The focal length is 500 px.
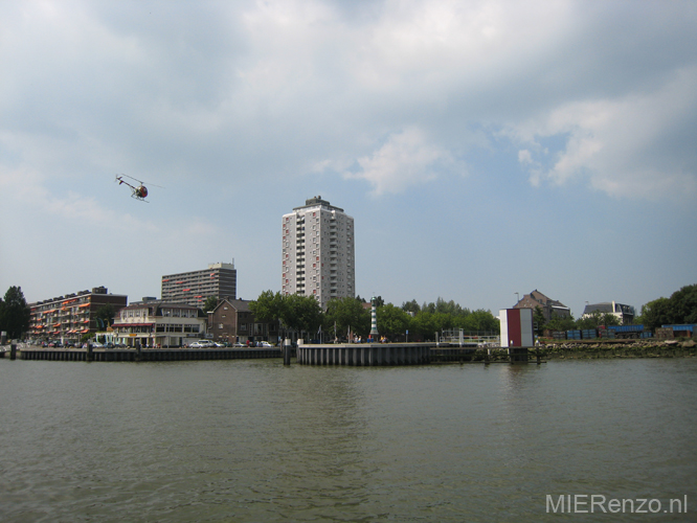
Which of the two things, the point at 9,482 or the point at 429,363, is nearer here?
the point at 9,482

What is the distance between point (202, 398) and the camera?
1362 inches

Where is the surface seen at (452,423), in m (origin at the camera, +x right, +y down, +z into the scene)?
(5.02, 7.79, 24.11)

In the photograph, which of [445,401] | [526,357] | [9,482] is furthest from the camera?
[526,357]

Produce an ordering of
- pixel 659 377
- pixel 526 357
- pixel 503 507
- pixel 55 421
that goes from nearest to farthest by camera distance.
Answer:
pixel 503 507
pixel 55 421
pixel 659 377
pixel 526 357

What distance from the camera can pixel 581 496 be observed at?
46.6ft

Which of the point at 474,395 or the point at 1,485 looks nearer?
the point at 1,485

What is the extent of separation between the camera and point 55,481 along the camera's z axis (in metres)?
16.0

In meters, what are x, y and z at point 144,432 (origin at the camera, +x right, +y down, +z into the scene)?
(-9.36, 7.87, 23.02)

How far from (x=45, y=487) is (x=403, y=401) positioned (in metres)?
21.0

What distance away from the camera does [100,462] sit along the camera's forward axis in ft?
59.1

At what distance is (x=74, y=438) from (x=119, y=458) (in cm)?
499

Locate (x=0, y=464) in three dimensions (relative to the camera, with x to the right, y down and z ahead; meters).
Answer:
(-12.45, 7.28, 17.91)

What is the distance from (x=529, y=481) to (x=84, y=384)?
4237 cm

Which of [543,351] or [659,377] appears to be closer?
[659,377]

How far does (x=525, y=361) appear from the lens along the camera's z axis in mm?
72375

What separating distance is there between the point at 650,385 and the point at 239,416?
31605 millimetres

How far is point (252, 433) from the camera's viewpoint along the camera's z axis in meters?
22.3

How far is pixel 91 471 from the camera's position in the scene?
1700 centimetres

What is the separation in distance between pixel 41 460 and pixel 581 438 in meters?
21.0

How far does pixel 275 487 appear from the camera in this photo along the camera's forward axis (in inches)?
594

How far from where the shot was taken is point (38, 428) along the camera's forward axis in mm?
24484

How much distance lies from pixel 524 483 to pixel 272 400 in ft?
67.9
